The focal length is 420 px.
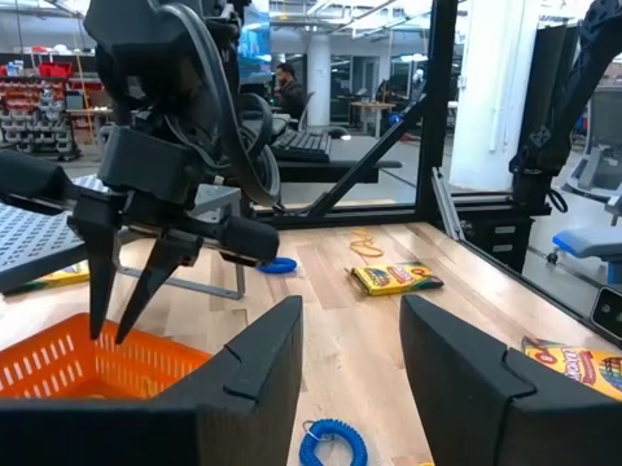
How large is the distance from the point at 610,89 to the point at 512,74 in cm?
150.5

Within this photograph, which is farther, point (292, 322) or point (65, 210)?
point (65, 210)

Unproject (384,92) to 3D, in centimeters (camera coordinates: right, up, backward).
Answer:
(73.7, 141.2, -421.6)

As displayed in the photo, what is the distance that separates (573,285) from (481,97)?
2.03 meters

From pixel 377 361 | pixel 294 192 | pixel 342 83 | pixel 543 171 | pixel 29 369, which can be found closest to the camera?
pixel 29 369

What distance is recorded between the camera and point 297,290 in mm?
535

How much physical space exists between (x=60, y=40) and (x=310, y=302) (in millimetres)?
4776

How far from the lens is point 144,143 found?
0.813 feet

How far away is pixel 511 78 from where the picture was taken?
367.7 centimetres

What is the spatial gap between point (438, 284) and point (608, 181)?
2563 mm

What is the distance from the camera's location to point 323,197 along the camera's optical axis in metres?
0.78

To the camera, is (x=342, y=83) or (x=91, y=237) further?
(x=342, y=83)

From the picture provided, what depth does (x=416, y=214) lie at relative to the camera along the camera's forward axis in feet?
2.69

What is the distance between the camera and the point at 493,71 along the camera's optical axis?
368.4cm

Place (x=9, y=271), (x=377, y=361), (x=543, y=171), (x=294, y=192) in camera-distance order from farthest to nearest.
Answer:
(x=294, y=192), (x=543, y=171), (x=377, y=361), (x=9, y=271)

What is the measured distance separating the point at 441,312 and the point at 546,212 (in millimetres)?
899

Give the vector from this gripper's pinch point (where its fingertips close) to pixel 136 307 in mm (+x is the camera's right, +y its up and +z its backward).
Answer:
(-132, -31, -181)

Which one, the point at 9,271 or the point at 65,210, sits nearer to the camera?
the point at 9,271

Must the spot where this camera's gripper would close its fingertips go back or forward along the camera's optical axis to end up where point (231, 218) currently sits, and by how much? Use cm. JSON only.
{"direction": "forward", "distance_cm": 19.1}

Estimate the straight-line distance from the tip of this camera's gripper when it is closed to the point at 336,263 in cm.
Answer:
51.1

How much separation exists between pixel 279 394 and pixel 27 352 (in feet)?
1.11

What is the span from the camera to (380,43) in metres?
4.10

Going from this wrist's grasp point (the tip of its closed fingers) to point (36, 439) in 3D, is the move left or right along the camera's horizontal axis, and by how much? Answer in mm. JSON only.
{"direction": "left", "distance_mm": 35}

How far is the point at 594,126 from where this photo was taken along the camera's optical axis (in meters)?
2.47

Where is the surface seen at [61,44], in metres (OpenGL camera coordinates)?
(-2.446, 1.850, -4.126)

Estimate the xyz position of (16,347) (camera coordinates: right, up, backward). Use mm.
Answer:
(-224, -87, -318)

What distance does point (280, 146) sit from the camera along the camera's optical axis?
1112 millimetres
